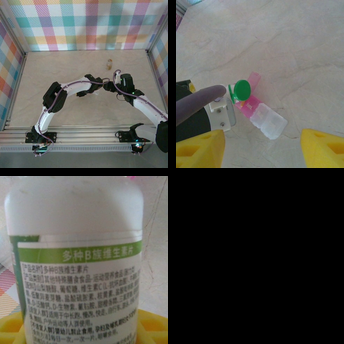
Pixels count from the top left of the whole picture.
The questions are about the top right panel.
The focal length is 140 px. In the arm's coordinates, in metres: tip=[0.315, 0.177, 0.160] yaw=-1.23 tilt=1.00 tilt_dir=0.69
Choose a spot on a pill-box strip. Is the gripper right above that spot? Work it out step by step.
Pill-box strip: at (264, 115)
Going straight down, the gripper lands at: (308, 144)
Gap right in the picture: about -0.059 m
Gap up in the picture: about 0.047 m
Picture right, in the arm's axes = (cos(yaw), sin(yaw)) = (cos(-1.23), sin(-1.23)) = (0.334, -0.942)
Picture up, in the arm's axes = (-sin(yaw), cos(yaw)) = (0.942, 0.334)
Move = gap right * picture right + gap up * picture up = -0.059 * (0.334, -0.942) + 0.047 * (0.942, 0.334) = (0.025, 0.071) m
New position = tip + move = (0.315, 0.177) + (0.025, 0.071) = (0.340, 0.248) m
Length of the move = sqrt(0.025^2 + 0.071^2) = 0.075 m
Lined up (within 0.02 m)? 0.075 >= 0.02, so no
